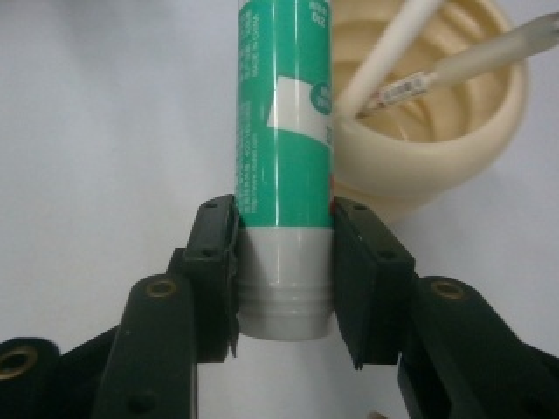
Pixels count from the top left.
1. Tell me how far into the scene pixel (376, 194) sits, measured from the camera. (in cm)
It's 15.4 centimeters away.
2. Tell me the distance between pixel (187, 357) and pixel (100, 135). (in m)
roughly 0.212 meters
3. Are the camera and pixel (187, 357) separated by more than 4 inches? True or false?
False.
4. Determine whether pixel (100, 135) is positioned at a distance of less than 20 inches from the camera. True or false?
True.
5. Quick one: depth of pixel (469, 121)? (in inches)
6.7 inches, roughly.
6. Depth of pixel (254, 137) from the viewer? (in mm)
I'd estimate 94 millimeters.
